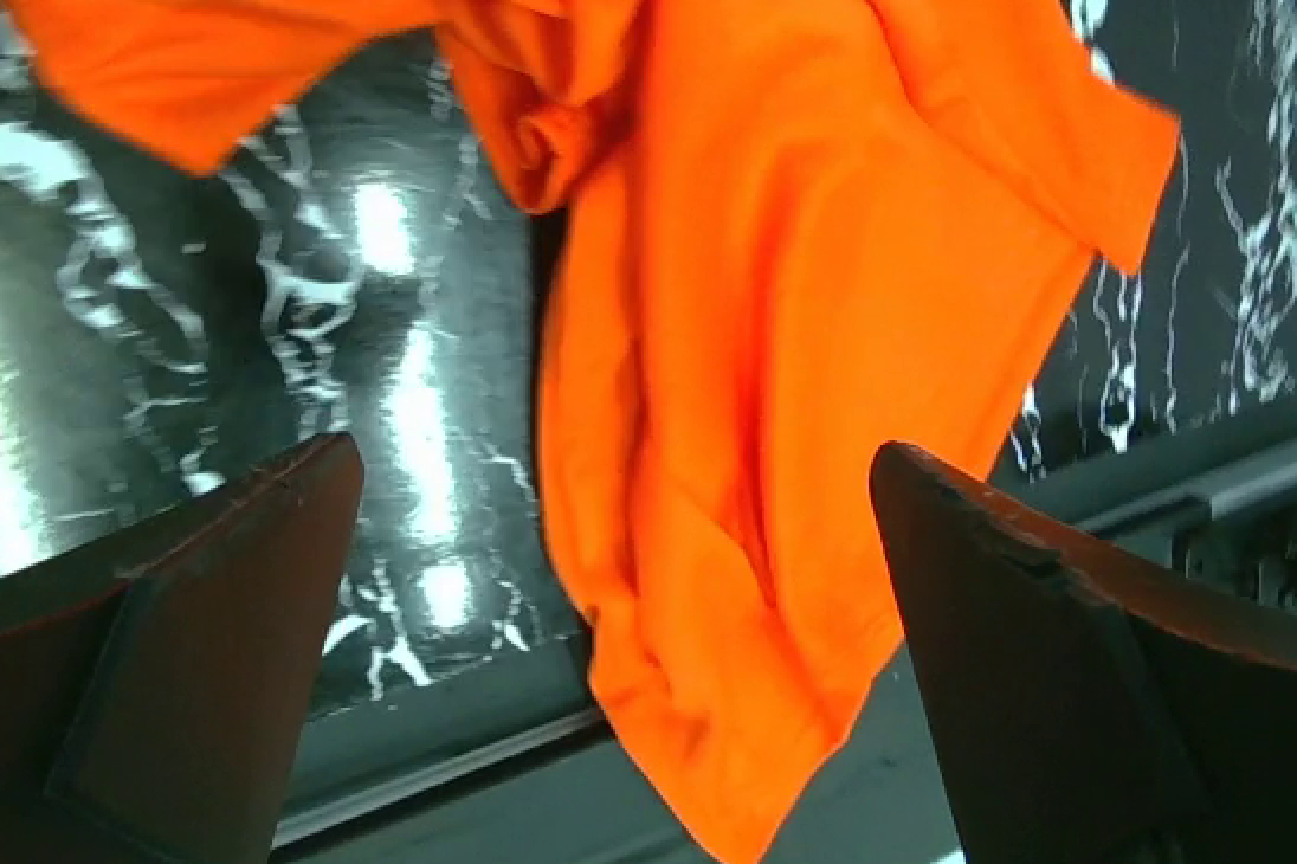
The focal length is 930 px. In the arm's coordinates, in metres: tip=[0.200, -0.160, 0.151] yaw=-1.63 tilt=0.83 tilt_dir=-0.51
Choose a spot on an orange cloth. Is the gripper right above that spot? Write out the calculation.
Orange cloth: pixel (737, 1)
Where the gripper would land: (411, 342)
Error right in the picture ≈ 0.081 m
Error up in the picture ≈ 0.098 m
Picture right, in the arm's axes = (cos(yaw), sin(yaw)) = (cos(-1.63), sin(-1.63)) = (-0.059, -0.998)
Picture up, in the arm's axes = (-sin(yaw), cos(yaw)) = (0.998, -0.059)
Move = error right × picture right + error up × picture up = 0.081 × (-0.059, -0.998) + 0.098 × (0.998, -0.059) = (0.093, -0.087) m
New position = tip + move = (0.200, -0.160) + (0.093, -0.087) = (0.293, -0.247) m
Distance to move = √(0.093² + (-0.087)²) = 0.127 m
Lined up (within 0.02 m)? 0.127 ≥ 0.02, so no
